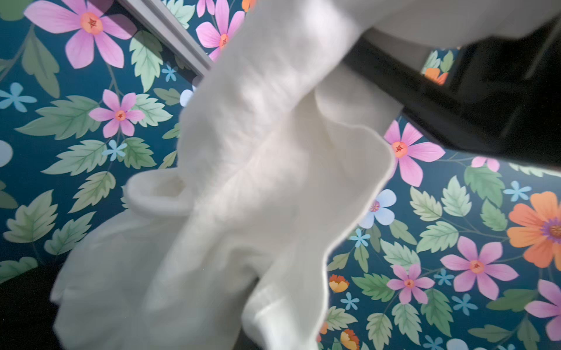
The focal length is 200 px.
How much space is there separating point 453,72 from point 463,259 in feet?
1.400

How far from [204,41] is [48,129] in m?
0.255

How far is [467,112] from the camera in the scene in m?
0.072

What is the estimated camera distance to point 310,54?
0.191ft

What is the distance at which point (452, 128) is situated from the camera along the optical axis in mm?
77

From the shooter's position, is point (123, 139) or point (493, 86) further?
point (123, 139)

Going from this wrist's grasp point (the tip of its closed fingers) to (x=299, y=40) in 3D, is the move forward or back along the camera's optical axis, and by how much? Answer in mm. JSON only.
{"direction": "back", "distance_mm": 37}

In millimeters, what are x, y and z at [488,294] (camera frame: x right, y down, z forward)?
(383, 191, 342)

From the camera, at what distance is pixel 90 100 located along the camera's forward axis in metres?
0.250

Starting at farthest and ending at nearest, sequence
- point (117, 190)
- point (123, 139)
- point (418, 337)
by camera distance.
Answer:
point (418, 337)
point (117, 190)
point (123, 139)

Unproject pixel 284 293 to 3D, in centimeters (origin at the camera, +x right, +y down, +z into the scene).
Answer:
(0.6, 4.0, 7.3)

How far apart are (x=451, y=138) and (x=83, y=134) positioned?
37.3cm

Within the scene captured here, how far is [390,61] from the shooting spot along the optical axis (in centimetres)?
8.1

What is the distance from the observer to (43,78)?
8.18 inches

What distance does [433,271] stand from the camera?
0.368 m

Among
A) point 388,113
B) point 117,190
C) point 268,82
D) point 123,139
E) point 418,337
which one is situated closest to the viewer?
point 268,82

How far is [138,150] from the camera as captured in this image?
33.8 cm

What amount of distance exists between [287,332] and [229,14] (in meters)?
0.455

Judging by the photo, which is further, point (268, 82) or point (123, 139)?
point (123, 139)

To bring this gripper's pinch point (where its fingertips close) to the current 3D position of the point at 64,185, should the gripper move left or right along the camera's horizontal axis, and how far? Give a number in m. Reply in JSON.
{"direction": "left", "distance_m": 0.279}

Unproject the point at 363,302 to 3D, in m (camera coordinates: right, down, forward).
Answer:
(0.191, 0.239, 0.398)

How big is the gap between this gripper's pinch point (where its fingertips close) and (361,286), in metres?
0.393

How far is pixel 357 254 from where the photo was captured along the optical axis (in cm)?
40.6

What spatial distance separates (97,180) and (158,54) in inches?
7.97

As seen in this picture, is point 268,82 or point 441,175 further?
point 441,175

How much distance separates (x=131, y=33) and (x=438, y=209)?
562mm

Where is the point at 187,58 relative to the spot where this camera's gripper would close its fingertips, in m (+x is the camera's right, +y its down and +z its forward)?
(-0.126, -0.224, 0.211)
